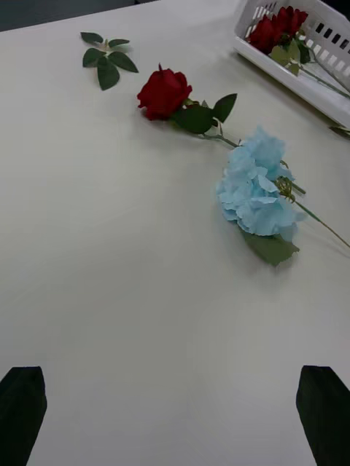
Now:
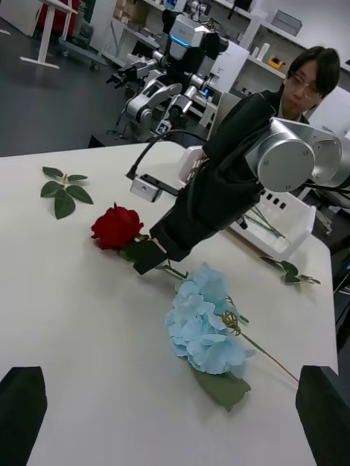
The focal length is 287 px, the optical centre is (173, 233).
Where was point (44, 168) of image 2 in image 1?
[82, 34]
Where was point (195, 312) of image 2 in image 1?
[246, 178]
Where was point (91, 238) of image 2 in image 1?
[138, 108]
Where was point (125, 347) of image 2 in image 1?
[177, 211]
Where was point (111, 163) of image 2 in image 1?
[155, 22]
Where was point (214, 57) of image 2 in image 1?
out of view
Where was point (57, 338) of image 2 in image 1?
[115, 201]
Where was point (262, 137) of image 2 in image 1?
out of view
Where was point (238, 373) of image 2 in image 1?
[288, 236]
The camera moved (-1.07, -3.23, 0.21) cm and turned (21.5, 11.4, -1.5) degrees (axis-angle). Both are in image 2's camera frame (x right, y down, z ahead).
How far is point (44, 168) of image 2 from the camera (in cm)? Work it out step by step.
Match in image 1: (82, 34)
Lens distortion: too large to triangulate
Depth ≈ 56.8 cm
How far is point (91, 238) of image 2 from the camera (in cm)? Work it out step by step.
Match in image 1: (138, 108)
Lens distortion: small
Corrected for the turn = (138, 108) rotated by (-21.5, -11.4, 1.5) degrees = (85, 219)
Disparity in y = 219 - 238 = -19 px
Pixels from centre = 219 - 233 = -14 px
Depth = (focal length × move down - pixels from centre × move ahead) / disparity = (287 × (-3.23) - (-14) × 0.21) / (-19) = (-927.01 - (-2.94)) / (-19) = -924.07 / (-19) = 48.6 cm
